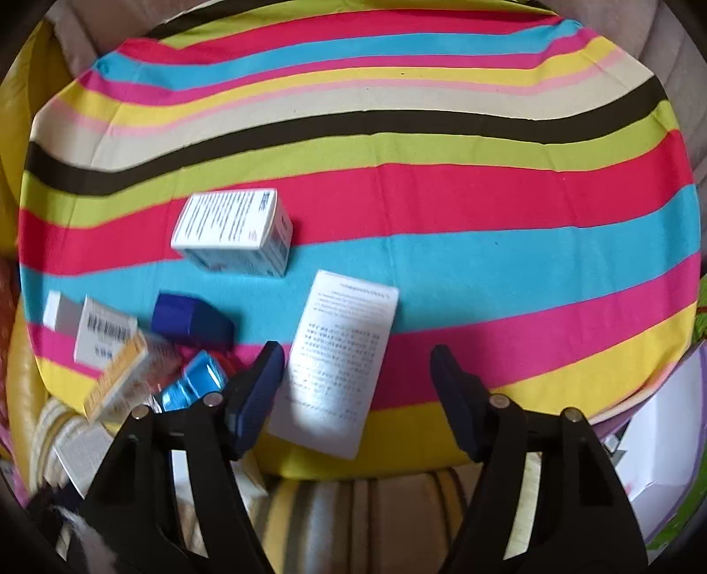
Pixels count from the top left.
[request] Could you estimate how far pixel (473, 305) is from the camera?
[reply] 6.1 inches
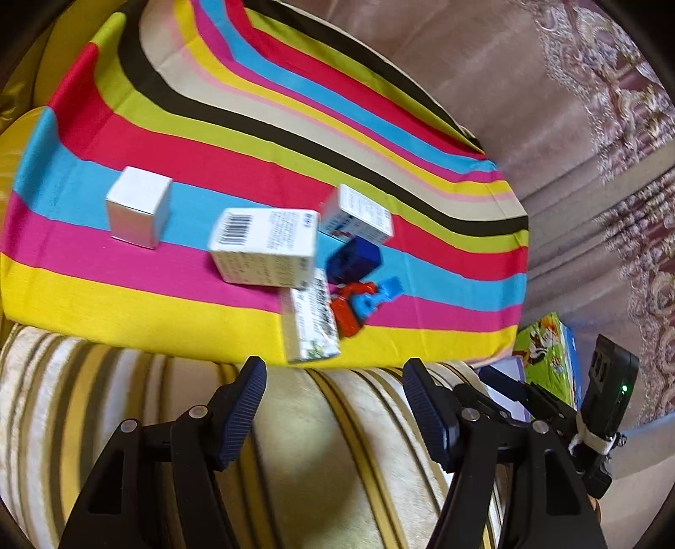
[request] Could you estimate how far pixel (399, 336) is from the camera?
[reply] 10.7 inches
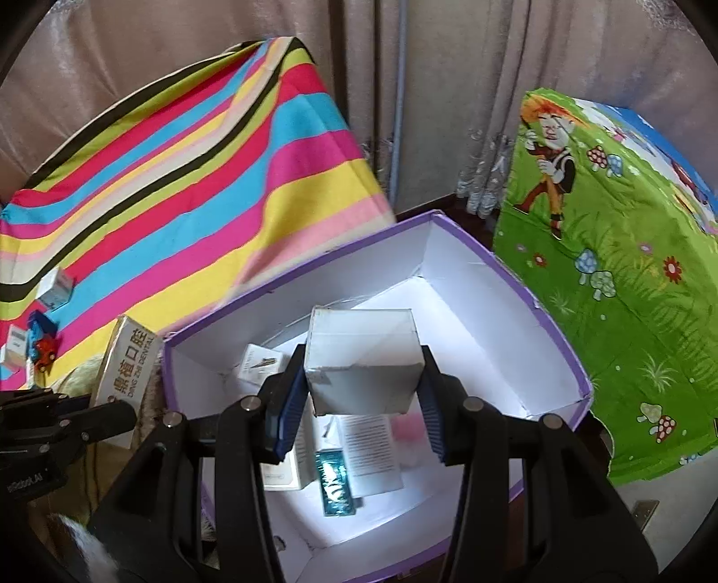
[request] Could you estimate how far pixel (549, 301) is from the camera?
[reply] 18.1 inches
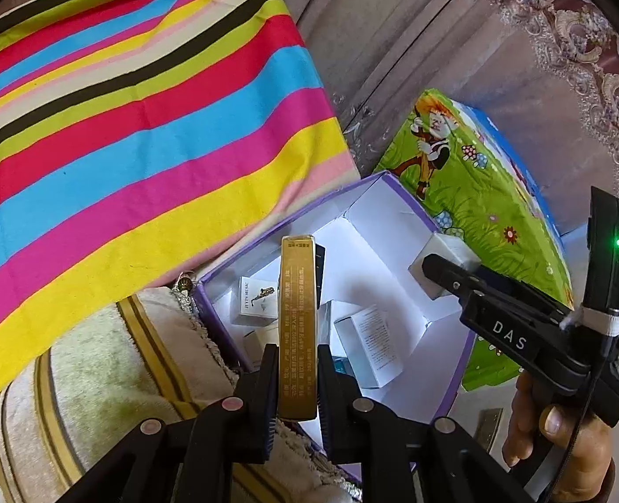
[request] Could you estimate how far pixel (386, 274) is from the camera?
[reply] 16.2 inches
